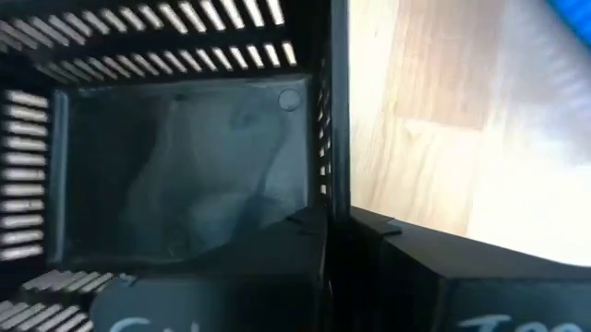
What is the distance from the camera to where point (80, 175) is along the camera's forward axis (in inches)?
5.90

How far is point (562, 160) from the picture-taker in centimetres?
12.3

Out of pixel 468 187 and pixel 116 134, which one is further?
pixel 116 134

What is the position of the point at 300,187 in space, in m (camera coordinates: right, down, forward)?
(0.001, 0.008, 0.136)

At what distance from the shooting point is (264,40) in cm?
12.4

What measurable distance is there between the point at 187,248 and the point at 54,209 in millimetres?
74

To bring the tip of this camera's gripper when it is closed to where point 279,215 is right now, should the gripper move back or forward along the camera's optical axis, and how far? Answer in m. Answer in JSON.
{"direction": "forward", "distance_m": 0.027}

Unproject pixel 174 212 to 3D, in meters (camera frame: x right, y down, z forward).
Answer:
(-0.059, 0.021, 0.142)

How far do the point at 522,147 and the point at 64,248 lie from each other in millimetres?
219

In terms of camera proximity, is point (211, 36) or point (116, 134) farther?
point (116, 134)

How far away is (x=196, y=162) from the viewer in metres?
0.14

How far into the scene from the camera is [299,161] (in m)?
0.14

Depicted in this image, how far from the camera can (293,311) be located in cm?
3.4

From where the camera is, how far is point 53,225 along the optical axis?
0.15 meters

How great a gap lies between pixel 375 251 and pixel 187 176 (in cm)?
10.5

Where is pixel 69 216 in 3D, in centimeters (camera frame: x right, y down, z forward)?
(-11.5, 2.4, 14.9)

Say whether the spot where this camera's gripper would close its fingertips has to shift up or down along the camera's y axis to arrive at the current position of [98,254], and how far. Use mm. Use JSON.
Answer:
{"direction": "down", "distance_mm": 23}

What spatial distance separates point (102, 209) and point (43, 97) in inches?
2.53

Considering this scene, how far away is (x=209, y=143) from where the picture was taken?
0.14m

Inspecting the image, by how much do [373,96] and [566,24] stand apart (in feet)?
0.29

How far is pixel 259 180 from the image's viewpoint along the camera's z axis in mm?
139

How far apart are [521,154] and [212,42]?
5.45 inches

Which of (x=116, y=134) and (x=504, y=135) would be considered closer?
(x=504, y=135)

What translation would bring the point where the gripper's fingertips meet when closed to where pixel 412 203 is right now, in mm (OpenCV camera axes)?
(38, -5, 17)

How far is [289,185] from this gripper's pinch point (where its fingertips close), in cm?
3.3
